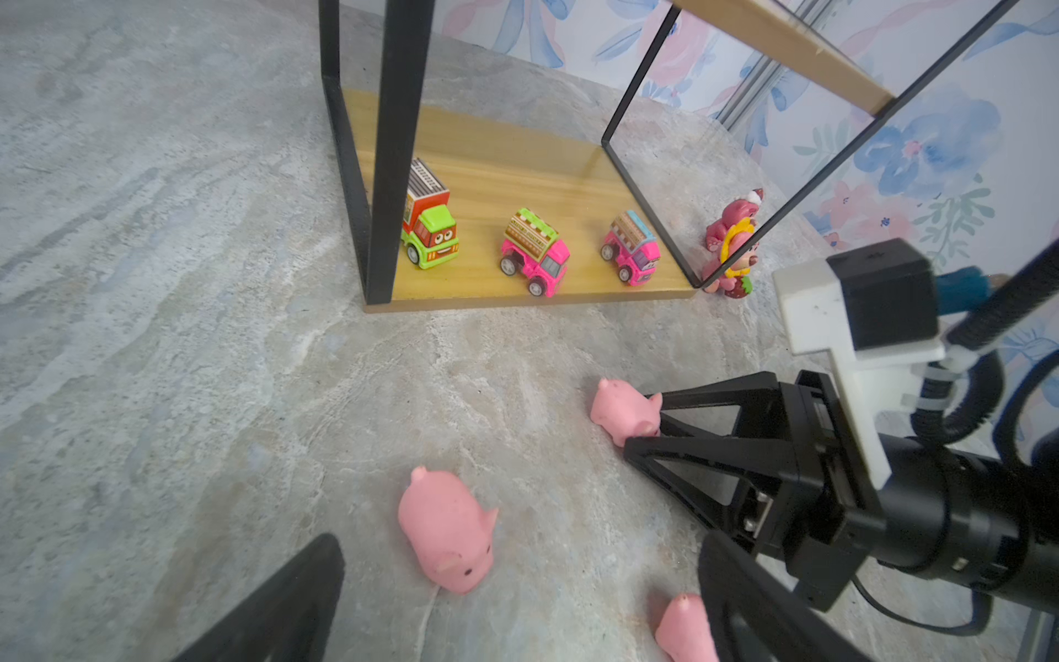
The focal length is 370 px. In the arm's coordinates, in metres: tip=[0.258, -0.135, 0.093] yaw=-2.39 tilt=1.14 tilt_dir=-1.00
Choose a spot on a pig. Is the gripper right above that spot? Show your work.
Pig: pixel (447, 525)
Going straight down, the gripper lands at: (455, 583)
Error right in the image: about -0.006 m
Error up in the image: about 0.018 m
Image right, in the arm's axes = (cos(yaw), sin(yaw)) = (cos(-2.39), sin(-2.39)) = (-0.731, -0.683)
Image up, in the arm's axes = (-sin(yaw), cos(yaw)) = (0.683, -0.731)
Move = error right * image right + error up * image up = -0.006 * (-0.731, -0.683) + 0.018 * (0.683, -0.731) = (0.017, -0.009) m
New position = tip + move = (0.258, -0.135) + (0.017, -0.009) = (0.275, -0.144) m
Length of the move = sqrt(0.017^2 + (-0.009)^2) = 0.019 m
Lined up (within 0.02 m)? 0.019 < 0.02, so yes
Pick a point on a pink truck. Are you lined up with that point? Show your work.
Pink truck: pixel (535, 251)
Going straight down, the gripper lands at: (455, 583)
Error right in the image: about 0.030 m
Error up in the image: about 0.170 m
Image right, in the arm's axes = (cos(yaw), sin(yaw)) = (cos(-2.39), sin(-2.39)) = (-0.731, -0.683)
Image up, in the arm's axes = (-sin(yaw), cos(yaw)) = (0.683, -0.731)
Move = error right * image right + error up * image up = 0.030 * (-0.731, -0.683) + 0.170 * (0.683, -0.731) = (0.094, -0.145) m
New position = tip + move = (0.258, -0.135) + (0.094, -0.145) = (0.352, -0.280) m
Length of the move = sqrt(0.094^2 + (-0.145)^2) = 0.173 m
Lined up (within 0.02 m)? 0.173 >= 0.02, so no
